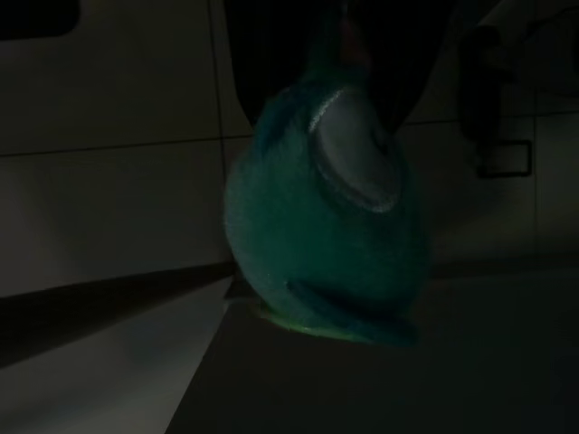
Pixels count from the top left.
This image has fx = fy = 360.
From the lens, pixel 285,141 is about 6.4 cm away.
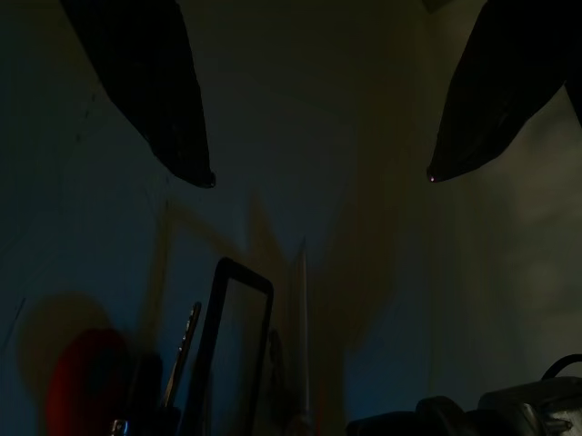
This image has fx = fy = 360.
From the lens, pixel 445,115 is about 9.6 cm away.
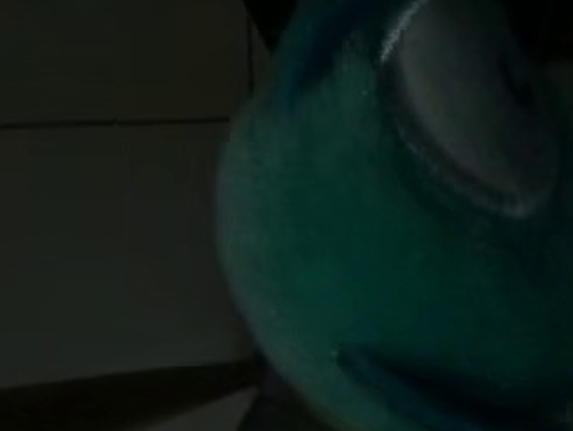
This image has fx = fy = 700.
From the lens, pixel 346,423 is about 7.2 cm away.
